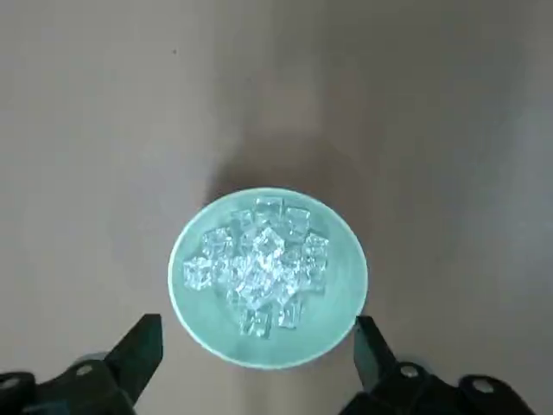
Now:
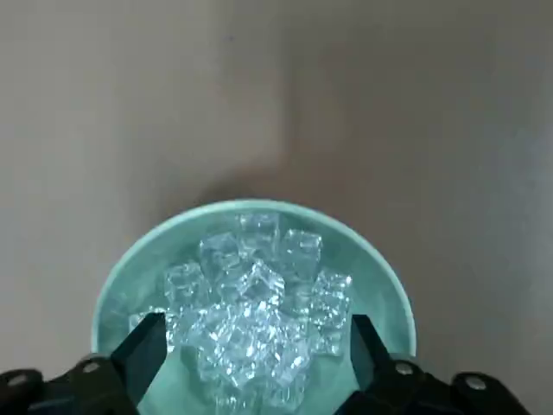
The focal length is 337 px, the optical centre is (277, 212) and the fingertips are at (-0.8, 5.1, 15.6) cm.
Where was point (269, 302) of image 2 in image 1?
[274, 253]
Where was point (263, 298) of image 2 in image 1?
[270, 251]
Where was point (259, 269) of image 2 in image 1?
[269, 235]
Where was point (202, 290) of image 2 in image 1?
[232, 249]
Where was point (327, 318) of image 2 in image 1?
[312, 267]
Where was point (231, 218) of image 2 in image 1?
[250, 199]
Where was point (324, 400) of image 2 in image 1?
[313, 323]
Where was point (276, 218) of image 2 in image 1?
[280, 200]
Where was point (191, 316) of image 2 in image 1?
[224, 266]
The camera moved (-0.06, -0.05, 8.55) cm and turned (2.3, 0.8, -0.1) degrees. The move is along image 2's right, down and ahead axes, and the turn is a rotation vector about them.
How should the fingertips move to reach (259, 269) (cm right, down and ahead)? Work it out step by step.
Same point in image 1: (269, 235)
Lens distortion: small
Corrected for the turn = (269, 235) rotated by (-2.3, -0.8, 0.1) degrees = (264, 249)
Parallax in y = 249 - 269 = -20 px
Pixels from centre = 249 - 212 = 37 px
Depth = (focal length * move down - pixels from centre * move ahead) / parallax = (337 * (-0.05) - 37 * 8.55) / (-20) = (-16.85 - 316.35) / (-20) = -333.2 / (-20) = 16.7 cm
Right of the camera = (x - centre x) * depth / focal length = (259 - 277) * 16.7 / 337 = -0.9 cm
Down from the camera = (y - centre y) * depth / focal length = (269 - 212) * 16.7 / 337 = 2.8 cm
From the fingertips = (right, down, depth) - fingertips = (-0.9, 2.8, 16.7) - (-0.8, 5.1, 15.6) = (-0.1, -2.3, 1.1) cm
Between the fingers? no
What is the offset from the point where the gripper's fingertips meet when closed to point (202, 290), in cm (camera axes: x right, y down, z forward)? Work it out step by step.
Same point in image 1: (232, 249)
Lens distortion: small
Corrected for the turn = (232, 249) rotated by (-2.3, -0.8, 0.1) degrees = (227, 263)
Parallax in y = 263 - 290 = -27 px
Pixels from centre = 263 - 212 = 51 px
Depth = (focal length * move down - pixels from centre * move ahead) / parallax = (337 * (-0.05) - 51 * 8.55) / (-27) = (-16.85 - 436.05) / (-27) = -452.9 / (-27) = 16.8 cm
Right of the camera = (x - centre x) * depth / focal length = (202 - 277) * 16.8 / 337 = -3.7 cm
Down from the camera = (y - centre y) * depth / focal length = (290 - 212) * 16.8 / 337 = 3.9 cm
From the fingertips = (right, down, depth) - fingertips = (-3.7, 3.9, 16.8) - (-0.8, 5.1, 15.6) = (-2.9, -1.2, 1.2) cm
Between the fingers? maybe
